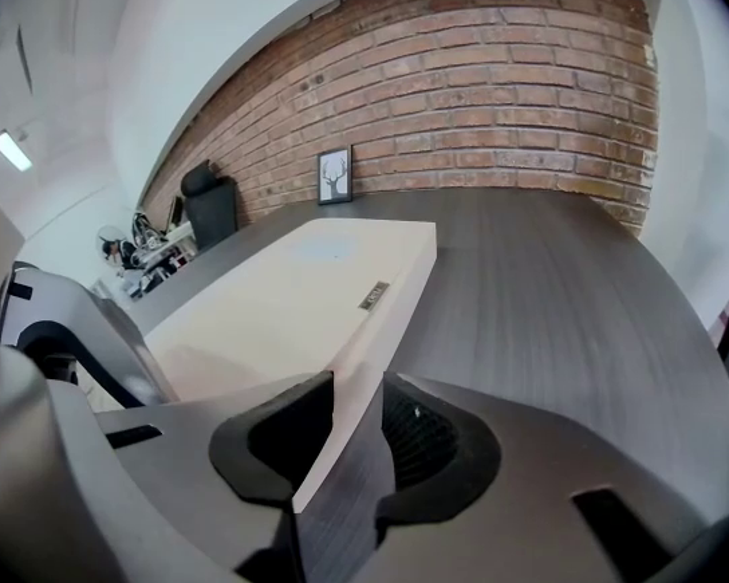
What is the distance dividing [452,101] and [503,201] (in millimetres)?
317

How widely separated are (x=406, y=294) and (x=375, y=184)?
626mm

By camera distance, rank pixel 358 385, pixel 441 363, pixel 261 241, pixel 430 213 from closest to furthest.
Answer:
pixel 358 385 → pixel 441 363 → pixel 430 213 → pixel 261 241

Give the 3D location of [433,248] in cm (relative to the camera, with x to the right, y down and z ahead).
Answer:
(9.2, -5.6, 25.6)

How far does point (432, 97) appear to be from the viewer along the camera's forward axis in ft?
1.337

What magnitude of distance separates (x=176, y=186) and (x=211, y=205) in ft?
3.043

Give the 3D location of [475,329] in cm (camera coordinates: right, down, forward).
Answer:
(10.7, 3.7, 18.3)

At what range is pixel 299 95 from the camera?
0.524 meters

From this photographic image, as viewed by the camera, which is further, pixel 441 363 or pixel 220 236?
pixel 220 236

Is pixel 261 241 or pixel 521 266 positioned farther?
pixel 261 241

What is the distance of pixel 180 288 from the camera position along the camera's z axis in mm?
418

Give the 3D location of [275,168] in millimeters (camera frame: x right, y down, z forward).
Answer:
(-408, -565, 779)

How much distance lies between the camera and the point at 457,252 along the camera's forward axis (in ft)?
0.947

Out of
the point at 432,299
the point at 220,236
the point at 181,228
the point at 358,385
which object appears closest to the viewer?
the point at 358,385

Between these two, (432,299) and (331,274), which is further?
(432,299)

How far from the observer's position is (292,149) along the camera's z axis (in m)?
0.684

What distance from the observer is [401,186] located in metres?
0.629

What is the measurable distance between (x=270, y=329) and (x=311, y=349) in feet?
0.122

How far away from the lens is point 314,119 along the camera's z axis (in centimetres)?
57.3

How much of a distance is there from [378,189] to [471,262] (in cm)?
52.6

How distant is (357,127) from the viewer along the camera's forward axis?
547 mm

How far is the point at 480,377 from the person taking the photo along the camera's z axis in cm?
14.7

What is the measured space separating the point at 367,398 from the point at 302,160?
0.871 meters
